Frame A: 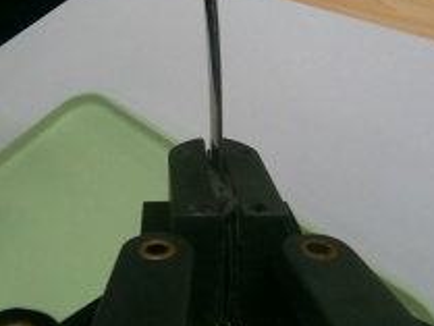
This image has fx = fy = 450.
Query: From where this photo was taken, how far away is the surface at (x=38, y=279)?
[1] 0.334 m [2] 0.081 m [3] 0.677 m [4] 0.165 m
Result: 1
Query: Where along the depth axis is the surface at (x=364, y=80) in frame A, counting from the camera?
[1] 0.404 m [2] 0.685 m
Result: 1
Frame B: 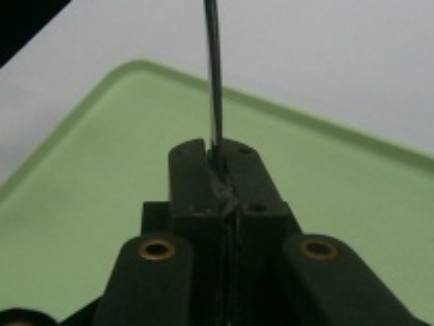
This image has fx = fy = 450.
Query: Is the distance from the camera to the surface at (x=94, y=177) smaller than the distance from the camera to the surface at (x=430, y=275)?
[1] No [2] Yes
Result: 1
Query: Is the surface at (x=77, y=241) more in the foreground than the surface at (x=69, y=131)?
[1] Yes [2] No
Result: 1
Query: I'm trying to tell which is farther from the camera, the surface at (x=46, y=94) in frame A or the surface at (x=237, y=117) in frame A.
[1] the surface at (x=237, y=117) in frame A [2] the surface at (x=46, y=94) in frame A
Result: 2
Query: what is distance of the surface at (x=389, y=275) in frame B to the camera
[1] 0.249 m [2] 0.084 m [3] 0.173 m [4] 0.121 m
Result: 1
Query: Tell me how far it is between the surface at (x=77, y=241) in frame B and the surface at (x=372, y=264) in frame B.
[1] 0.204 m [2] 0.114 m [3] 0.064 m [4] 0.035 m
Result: 1
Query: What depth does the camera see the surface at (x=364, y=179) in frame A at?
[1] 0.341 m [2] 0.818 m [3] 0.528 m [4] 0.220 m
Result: 1
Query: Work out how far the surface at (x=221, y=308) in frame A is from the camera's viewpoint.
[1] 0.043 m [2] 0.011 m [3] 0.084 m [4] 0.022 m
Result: 3
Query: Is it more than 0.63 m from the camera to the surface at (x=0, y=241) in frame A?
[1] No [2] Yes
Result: 1
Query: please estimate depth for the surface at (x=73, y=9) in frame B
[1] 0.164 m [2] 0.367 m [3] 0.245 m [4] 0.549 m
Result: 4
